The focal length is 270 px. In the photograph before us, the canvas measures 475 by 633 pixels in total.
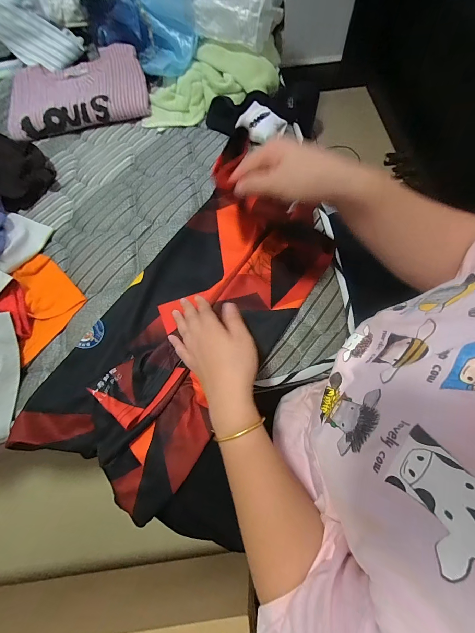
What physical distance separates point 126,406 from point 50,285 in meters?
0.255

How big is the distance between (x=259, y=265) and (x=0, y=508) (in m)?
1.075

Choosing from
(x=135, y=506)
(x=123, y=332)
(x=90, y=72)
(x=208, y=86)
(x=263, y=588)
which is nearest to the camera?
(x=263, y=588)

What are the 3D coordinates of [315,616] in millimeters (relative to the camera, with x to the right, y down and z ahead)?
(60, 229, 208)

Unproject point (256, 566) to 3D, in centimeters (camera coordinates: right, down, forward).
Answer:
(1.9, 25.0, 27.3)

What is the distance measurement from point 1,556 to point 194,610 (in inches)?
32.03

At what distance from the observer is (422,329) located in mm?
251

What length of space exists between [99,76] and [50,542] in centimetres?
121.4

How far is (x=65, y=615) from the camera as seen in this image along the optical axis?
1.241ft

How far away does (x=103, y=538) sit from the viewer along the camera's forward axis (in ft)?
2.545

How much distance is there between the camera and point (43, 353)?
0.443 metres

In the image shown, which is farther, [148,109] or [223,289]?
[148,109]

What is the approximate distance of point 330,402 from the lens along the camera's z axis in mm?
314

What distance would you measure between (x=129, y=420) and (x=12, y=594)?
0.380 metres

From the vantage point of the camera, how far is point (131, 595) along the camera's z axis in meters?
0.404

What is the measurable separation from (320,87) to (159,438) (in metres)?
1.722

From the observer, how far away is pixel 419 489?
0.156 m

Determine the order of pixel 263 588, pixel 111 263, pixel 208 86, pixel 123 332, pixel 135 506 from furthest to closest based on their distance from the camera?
pixel 208 86, pixel 111 263, pixel 123 332, pixel 135 506, pixel 263 588

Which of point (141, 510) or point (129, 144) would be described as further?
point (129, 144)

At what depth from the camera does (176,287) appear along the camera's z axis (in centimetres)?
46.1

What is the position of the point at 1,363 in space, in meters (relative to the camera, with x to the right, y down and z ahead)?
(-0.354, 0.070, 0.422)

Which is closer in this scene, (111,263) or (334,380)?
(334,380)

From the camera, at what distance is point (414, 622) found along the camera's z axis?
0.127m
